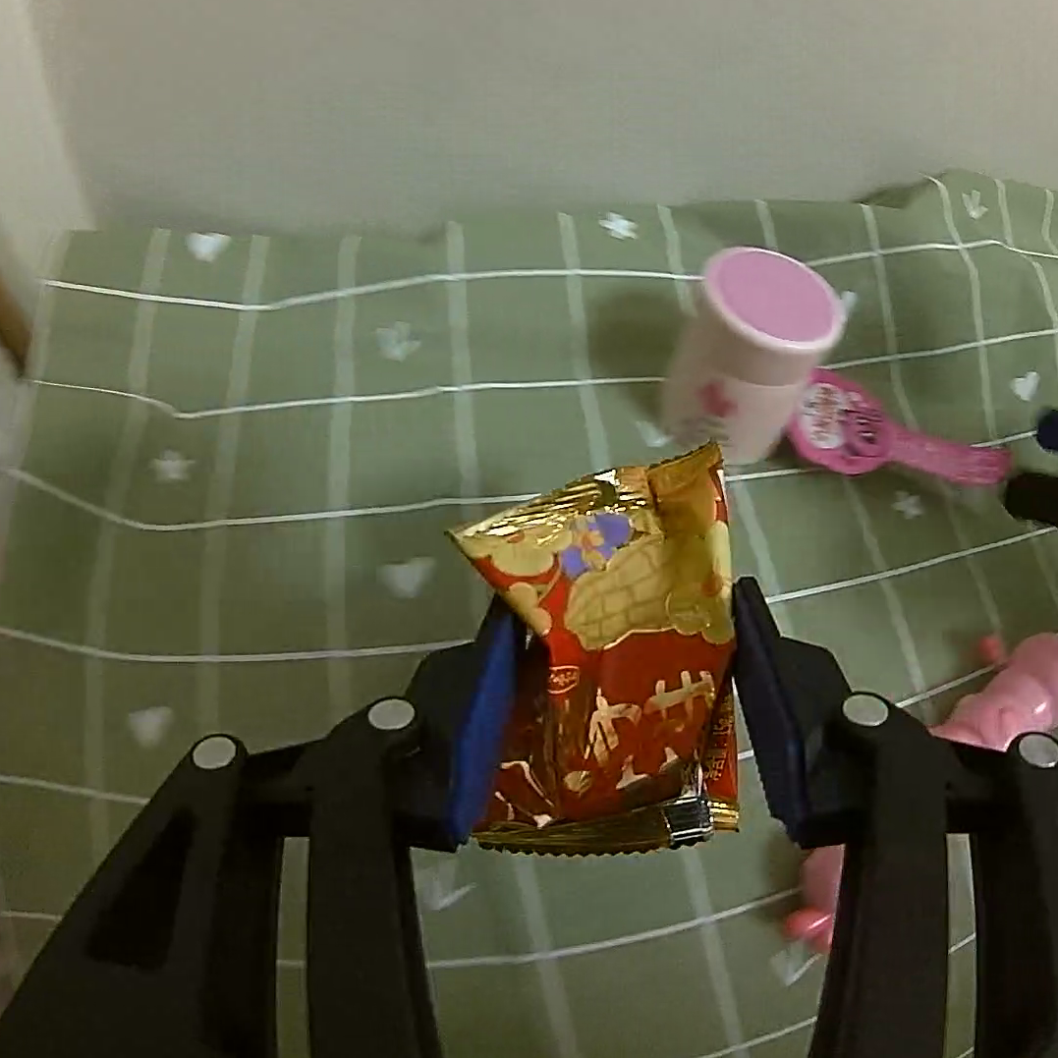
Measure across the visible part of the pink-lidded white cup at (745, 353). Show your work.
True span: about 4.5 cm
Opposite edges: (684, 328), (807, 379)
Apparent span = sqrt((807 - 684)^2 + (379 - 328)^2) = 133 px
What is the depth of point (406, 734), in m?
0.072
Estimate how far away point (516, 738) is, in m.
0.100
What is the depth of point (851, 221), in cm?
25.6
